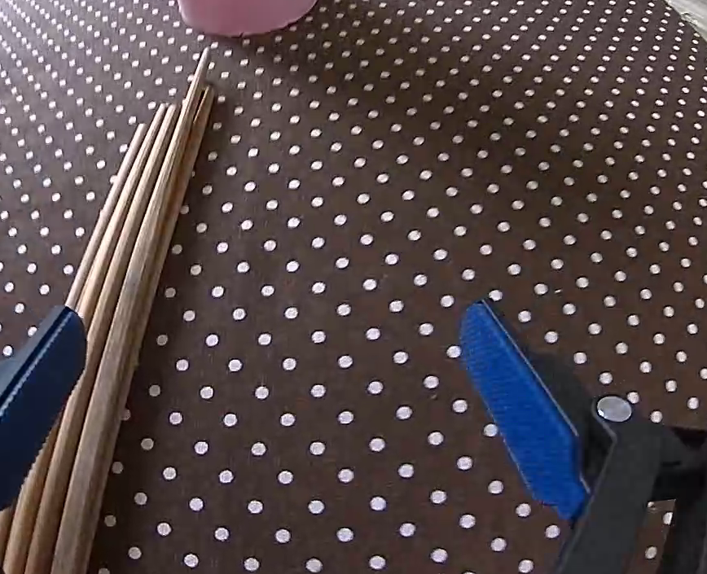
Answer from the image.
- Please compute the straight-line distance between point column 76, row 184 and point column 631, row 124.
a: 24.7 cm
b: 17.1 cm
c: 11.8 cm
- a
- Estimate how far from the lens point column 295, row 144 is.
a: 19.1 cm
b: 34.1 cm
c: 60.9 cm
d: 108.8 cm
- a
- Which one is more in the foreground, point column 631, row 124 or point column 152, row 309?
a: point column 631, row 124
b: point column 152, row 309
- b
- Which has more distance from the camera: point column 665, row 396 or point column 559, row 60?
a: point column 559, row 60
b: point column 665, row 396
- a
